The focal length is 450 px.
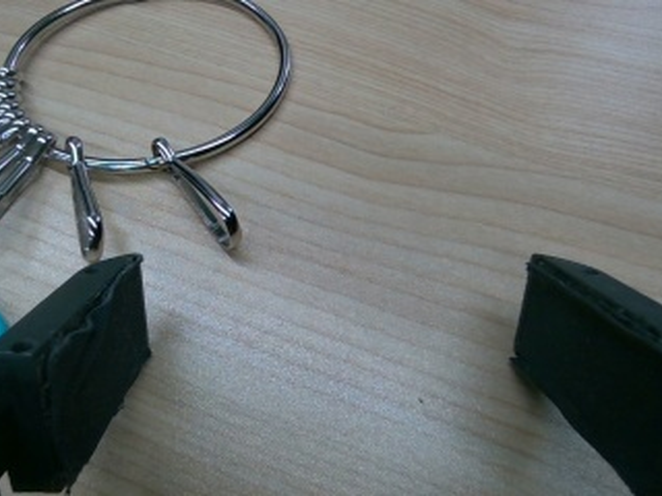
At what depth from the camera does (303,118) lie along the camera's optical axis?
134mm

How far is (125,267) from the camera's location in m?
0.078

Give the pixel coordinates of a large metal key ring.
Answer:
[164, 94]

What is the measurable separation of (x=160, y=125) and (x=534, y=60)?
12.2 cm

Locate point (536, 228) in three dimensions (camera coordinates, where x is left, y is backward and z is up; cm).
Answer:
(-5.3, -12.2, 0.5)

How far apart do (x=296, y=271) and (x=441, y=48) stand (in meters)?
0.095

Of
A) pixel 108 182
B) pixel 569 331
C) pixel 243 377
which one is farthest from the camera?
pixel 108 182

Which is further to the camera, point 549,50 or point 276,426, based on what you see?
point 549,50

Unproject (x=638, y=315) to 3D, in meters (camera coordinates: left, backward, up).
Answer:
(-0.043, -0.068, -0.010)

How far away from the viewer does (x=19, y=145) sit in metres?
0.116

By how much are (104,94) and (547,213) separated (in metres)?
0.134

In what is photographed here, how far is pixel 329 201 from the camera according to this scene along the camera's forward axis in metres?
0.121

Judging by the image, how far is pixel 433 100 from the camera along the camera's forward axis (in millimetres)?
141

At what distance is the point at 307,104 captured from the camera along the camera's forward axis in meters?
0.137

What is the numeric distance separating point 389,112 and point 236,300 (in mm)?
74

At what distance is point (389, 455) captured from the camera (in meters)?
0.094

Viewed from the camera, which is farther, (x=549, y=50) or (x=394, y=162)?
(x=549, y=50)

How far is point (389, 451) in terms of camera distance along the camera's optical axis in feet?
0.309
